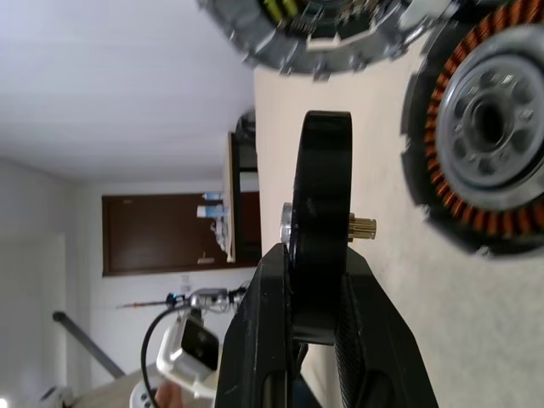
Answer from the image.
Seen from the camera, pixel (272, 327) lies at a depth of 0.065 m.
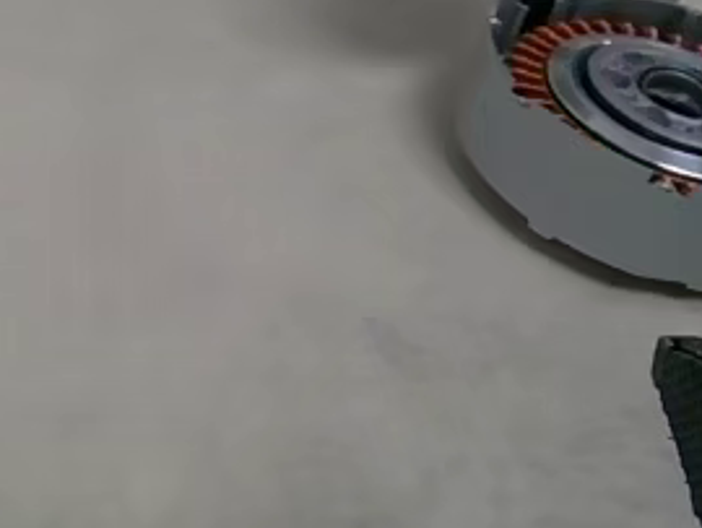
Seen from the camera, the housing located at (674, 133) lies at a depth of 0.190 m.
